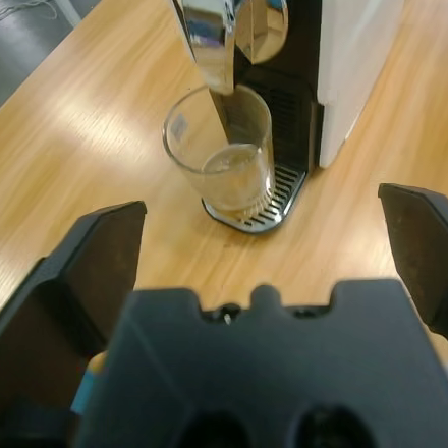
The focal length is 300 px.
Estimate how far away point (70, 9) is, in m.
1.41
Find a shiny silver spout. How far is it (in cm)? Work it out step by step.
Pixel: (233, 5)
Opposite edges: (187, 36), (285, 4)
Span in the image = sqrt((285 - 187)^2 + (36 - 4)^2) = 103 px
Actual span ≈ 4.9 cm
Distance = focal length * actual span / span in the image = 300 * 4.9 / 103 = 14.3 cm
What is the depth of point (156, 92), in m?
0.37
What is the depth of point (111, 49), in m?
0.40
